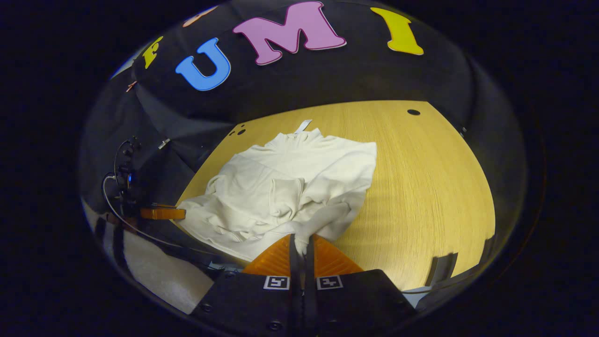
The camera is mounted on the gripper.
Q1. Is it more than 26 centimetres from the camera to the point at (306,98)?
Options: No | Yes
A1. Yes

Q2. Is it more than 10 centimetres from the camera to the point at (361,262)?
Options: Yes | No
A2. Yes

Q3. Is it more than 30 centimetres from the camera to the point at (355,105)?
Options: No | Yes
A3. Yes

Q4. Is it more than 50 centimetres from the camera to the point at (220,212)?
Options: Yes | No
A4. No

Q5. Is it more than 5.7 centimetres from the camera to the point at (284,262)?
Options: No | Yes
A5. Yes

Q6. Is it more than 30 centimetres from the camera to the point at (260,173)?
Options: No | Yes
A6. Yes

